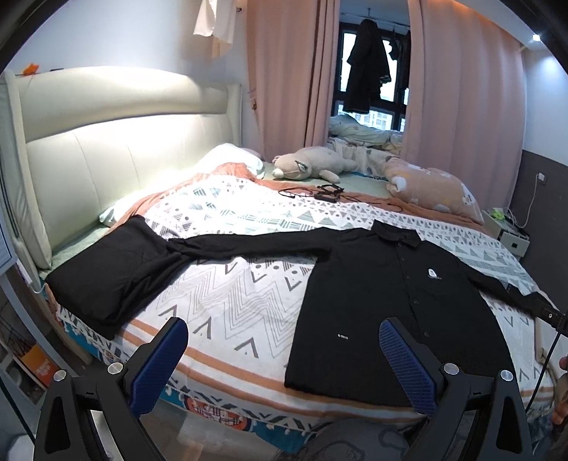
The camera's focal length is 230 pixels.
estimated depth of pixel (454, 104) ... 1238mm
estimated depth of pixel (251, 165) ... 1378mm
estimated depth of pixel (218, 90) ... 1429mm
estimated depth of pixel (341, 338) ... 333mm
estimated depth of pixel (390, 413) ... 226mm
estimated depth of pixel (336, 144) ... 1757mm
